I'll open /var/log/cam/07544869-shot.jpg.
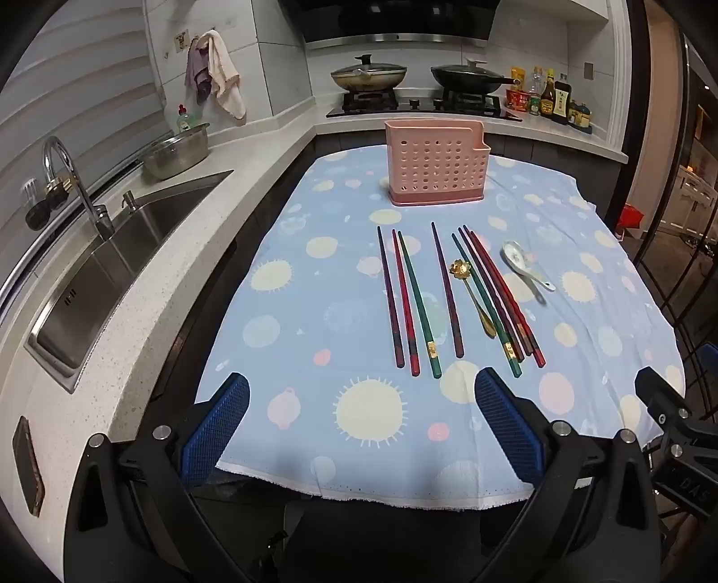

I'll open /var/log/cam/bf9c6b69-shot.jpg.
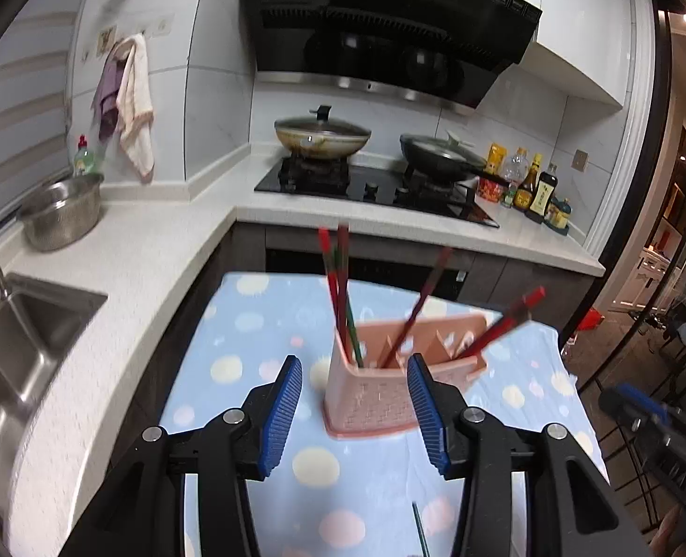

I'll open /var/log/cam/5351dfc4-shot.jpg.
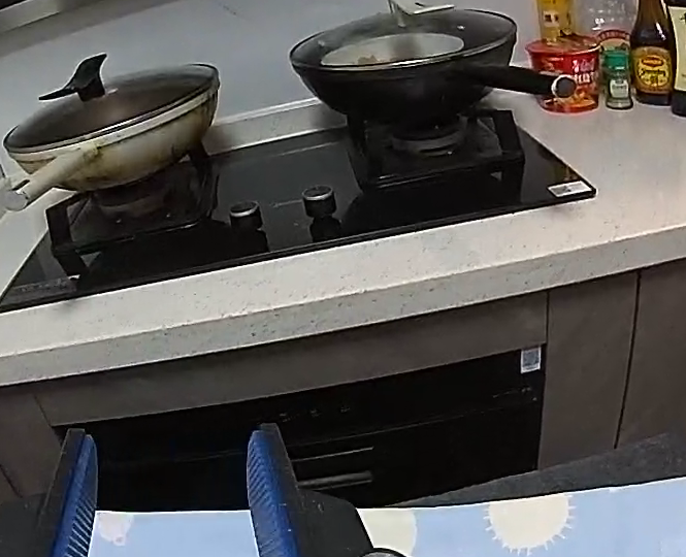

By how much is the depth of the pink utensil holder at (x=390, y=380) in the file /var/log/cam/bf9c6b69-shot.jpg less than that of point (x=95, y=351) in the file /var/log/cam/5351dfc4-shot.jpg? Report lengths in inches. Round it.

15 in

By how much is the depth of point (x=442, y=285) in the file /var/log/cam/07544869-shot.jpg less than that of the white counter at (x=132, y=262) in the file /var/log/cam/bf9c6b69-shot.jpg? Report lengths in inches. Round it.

4 in

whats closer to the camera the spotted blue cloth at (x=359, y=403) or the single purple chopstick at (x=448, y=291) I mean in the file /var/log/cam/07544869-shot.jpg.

The spotted blue cloth

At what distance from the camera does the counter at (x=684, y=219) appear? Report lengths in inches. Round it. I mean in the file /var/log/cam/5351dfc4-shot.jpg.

26 in

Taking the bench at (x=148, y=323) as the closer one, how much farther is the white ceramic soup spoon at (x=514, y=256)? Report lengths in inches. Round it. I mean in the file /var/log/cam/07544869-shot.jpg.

4 in

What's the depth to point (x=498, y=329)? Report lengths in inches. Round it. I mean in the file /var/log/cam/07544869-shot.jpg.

11 in

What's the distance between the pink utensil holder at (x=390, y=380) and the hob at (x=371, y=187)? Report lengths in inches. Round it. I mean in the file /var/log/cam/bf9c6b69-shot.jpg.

26 in

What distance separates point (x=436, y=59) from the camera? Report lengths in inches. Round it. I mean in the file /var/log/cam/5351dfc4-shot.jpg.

29 in

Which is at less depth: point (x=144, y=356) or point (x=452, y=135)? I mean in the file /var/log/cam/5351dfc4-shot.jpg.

Point (x=144, y=356)

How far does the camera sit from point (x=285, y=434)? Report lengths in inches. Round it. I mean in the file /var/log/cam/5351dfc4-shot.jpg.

29 in

